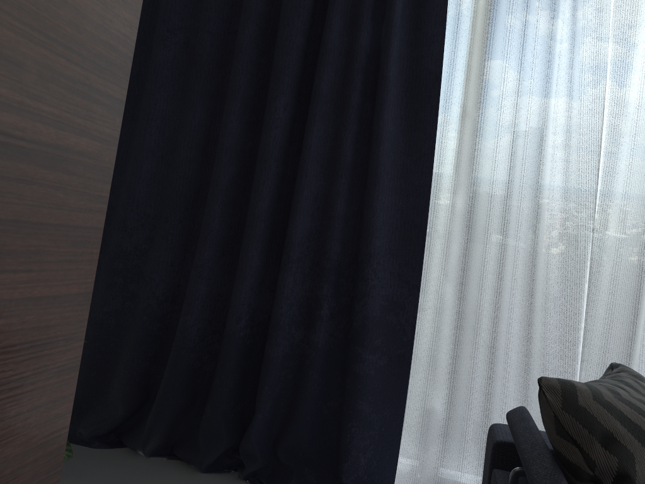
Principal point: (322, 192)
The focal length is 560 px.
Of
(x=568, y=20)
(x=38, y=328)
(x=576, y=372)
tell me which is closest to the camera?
(x=38, y=328)

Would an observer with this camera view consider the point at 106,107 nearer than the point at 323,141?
Yes

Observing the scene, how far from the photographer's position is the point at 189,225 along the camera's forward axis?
236 centimetres

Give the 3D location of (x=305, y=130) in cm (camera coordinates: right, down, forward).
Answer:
(-7, -25, 223)

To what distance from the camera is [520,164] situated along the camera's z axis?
7.07 ft

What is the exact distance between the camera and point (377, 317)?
2111mm

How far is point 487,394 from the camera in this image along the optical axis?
2.05 metres

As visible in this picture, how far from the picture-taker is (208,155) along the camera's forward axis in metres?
2.38

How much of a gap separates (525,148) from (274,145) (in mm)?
983

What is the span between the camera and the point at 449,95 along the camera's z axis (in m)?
2.21

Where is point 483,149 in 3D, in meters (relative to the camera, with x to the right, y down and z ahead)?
(0.62, -0.17, 2.14)

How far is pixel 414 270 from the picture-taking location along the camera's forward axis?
212 cm

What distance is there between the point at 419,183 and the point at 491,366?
0.73 m

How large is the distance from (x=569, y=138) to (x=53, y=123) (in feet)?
5.92

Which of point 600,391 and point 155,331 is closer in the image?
point 600,391

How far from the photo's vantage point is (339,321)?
7.23 ft

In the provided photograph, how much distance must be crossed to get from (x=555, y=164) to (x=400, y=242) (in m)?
0.66

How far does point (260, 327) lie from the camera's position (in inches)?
89.2

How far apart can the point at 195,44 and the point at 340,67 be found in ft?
2.15

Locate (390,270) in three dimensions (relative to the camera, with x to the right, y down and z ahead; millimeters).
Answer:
(263, 298, 2137)

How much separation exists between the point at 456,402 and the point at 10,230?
67.9 inches

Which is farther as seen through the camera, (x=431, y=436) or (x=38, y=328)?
(x=431, y=436)

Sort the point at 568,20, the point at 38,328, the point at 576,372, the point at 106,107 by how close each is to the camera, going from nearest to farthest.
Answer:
the point at 38,328
the point at 106,107
the point at 576,372
the point at 568,20
